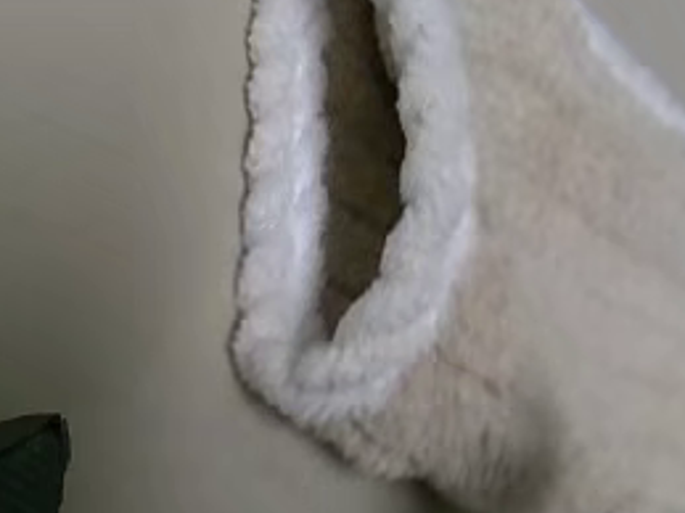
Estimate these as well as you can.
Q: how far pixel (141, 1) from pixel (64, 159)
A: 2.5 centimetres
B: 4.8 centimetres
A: A
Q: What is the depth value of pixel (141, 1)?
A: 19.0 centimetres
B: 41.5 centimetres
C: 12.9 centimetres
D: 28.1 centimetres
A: C
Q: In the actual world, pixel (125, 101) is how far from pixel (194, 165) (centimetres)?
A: 1.1 centimetres
